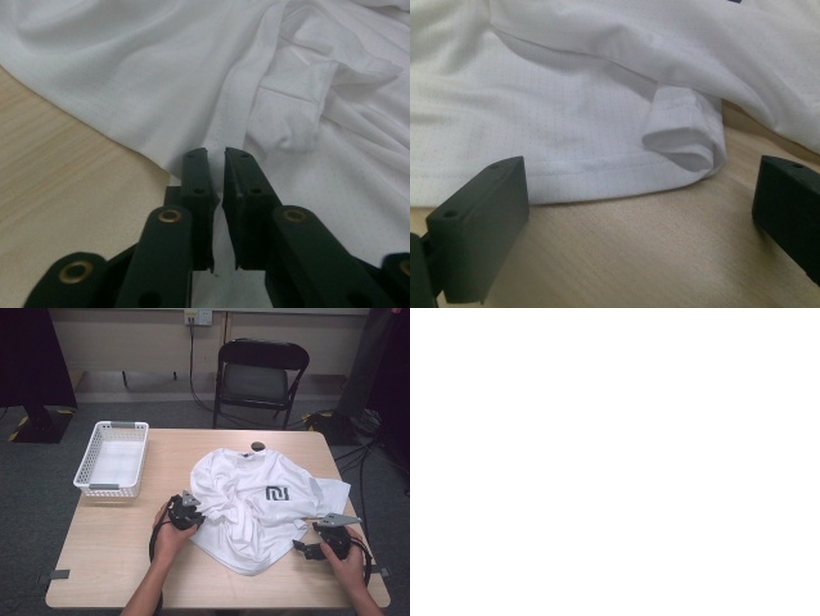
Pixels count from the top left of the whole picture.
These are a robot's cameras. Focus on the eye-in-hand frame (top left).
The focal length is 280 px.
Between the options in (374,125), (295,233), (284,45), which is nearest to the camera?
(295,233)

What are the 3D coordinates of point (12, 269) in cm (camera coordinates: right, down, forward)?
(-6.9, 4.2, 9.5)

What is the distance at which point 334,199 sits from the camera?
0.106 meters

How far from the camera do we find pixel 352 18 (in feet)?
0.574

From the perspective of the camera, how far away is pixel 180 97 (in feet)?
0.394

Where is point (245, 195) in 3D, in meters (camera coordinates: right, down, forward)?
(0.010, 0.011, 0.073)

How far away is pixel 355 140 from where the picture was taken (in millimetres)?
125

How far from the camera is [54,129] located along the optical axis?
4.86 inches

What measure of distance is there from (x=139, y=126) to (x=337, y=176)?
8.1cm

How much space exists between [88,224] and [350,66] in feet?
0.480

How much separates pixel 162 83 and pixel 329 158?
7.9 centimetres

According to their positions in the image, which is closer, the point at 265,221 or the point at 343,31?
the point at 265,221

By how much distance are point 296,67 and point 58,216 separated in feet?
0.437

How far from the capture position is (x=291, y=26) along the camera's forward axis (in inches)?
6.54

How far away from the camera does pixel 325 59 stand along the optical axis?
153 millimetres

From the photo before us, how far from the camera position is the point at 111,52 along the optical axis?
0.128m

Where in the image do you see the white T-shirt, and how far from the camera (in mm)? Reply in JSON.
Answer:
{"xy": [332, 97], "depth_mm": 136}

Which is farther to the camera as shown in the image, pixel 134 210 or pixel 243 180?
pixel 134 210
